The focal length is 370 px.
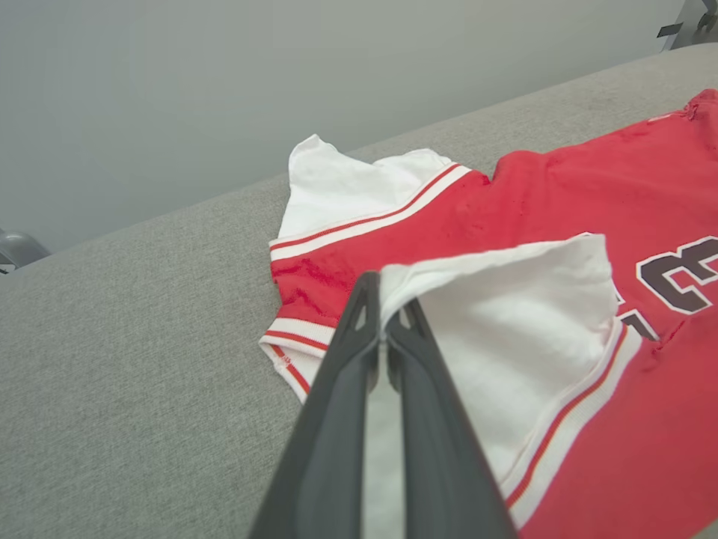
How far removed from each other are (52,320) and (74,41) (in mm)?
310

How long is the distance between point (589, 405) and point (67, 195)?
0.610 metres

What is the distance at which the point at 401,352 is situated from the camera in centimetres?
7.9

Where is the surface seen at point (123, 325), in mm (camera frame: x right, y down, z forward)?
(-151, 36, 235)

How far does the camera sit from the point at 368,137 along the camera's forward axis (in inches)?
22.65

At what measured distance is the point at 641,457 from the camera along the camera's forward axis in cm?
15.5

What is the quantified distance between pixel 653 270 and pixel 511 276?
0.521 ft

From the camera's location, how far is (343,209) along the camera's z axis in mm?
273

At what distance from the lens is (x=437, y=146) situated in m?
0.346

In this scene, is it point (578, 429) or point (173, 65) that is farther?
point (173, 65)

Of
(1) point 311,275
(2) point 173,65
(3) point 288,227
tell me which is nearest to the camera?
(1) point 311,275

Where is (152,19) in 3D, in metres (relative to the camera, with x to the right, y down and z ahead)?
(-0.221, -0.267, 0.375)

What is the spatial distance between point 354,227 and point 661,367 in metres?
0.193

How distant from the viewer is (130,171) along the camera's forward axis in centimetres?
48.7

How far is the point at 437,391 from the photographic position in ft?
0.226

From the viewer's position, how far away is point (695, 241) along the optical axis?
0.755 feet

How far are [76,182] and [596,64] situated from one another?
2.863 ft

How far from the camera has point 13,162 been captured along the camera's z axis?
0.429 metres

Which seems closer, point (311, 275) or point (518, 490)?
point (518, 490)

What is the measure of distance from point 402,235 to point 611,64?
0.708 meters

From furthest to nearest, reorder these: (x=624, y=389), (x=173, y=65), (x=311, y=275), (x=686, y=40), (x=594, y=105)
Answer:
(x=686, y=40) → (x=173, y=65) → (x=594, y=105) → (x=311, y=275) → (x=624, y=389)

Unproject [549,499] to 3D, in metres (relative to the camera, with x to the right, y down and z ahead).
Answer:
(0.079, 0.095, 0.149)

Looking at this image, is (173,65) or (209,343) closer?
(209,343)
